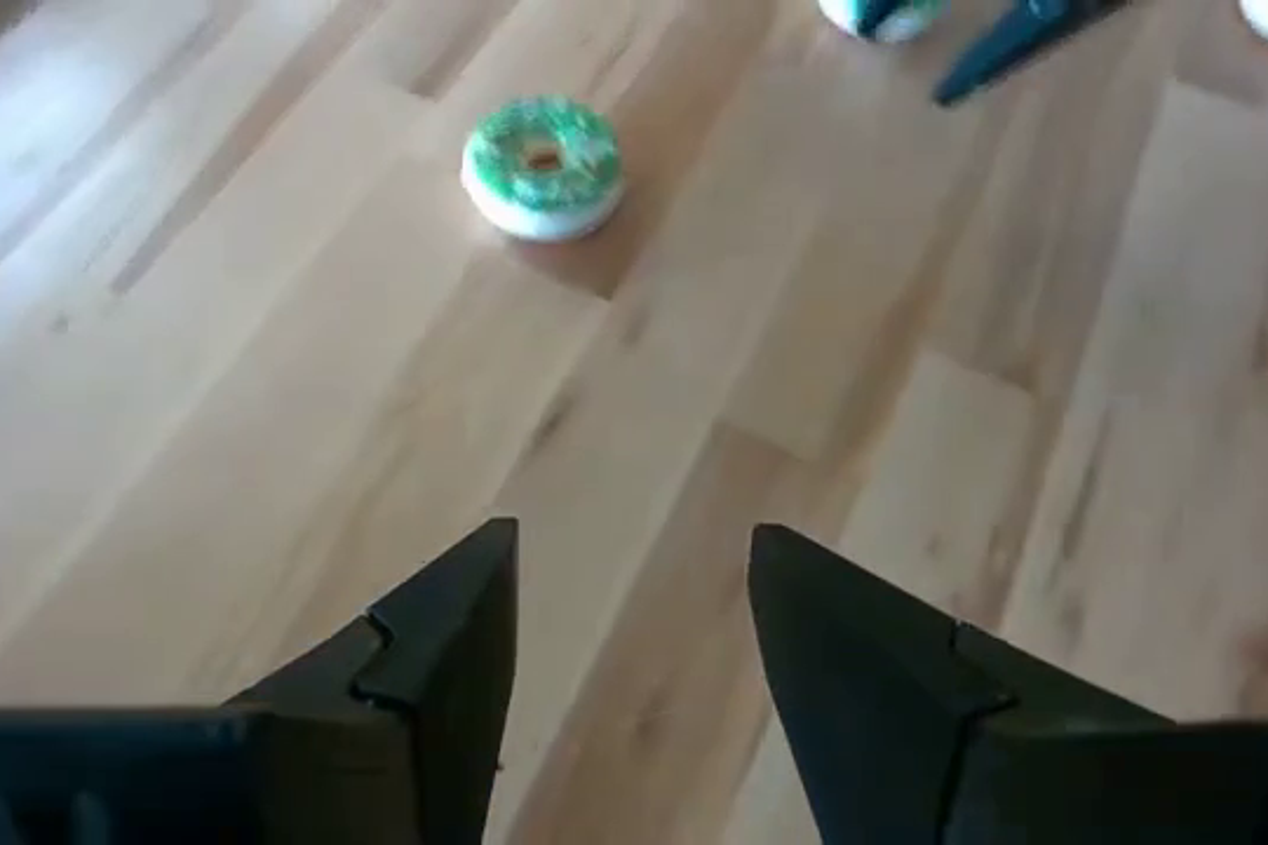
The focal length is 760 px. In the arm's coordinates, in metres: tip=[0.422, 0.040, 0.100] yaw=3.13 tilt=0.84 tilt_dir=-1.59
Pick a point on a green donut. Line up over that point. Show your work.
Green donut: pixel (541, 149)
Where the gripper would land: (616, 679)
Gap right in the picture ≈ -0.023 m
Gap up in the picture ≈ 0.154 m
Picture right, in the arm's axes = (cos(yaw), sin(yaw)) = (cos(3.13), sin(3.13)) = (-1.000, 0.012)
Picture up, in the arm's axes = (-sin(yaw), cos(yaw)) = (-0.012, -1.000)
Move = gap right × picture right + gap up × picture up = -0.023 × (-1.000, 0.012) + 0.154 × (-0.012, -1.000) = (0.021, -0.154) m
New position = tip + move = (0.422, 0.040) + (0.021, -0.154) = (0.443, -0.114) m
Length of the move = √(0.021² + (-0.154)²) = 0.155 m
Lined up before the move (within 0.02 m)? 0.155 ≥ 0.02, so no
